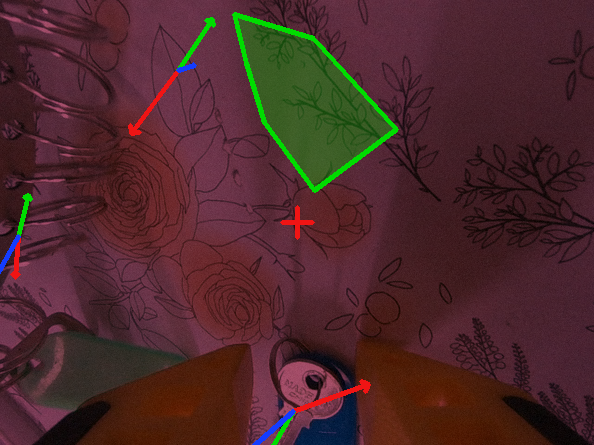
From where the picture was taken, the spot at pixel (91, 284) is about 4.5 inches away.
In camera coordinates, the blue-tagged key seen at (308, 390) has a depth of 3.8 inches.
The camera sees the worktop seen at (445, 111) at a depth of 2.9 inches.
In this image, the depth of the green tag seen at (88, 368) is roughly 4.0 inches.
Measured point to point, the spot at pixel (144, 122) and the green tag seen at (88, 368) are 2.8 inches apart.
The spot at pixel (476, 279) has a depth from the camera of 3.1 inches.
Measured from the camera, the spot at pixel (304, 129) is 3.2 inches away.
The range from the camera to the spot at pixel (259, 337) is 4.0 inches.
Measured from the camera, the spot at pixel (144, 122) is 3.7 inches away.
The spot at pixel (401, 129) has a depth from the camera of 3.0 inches.
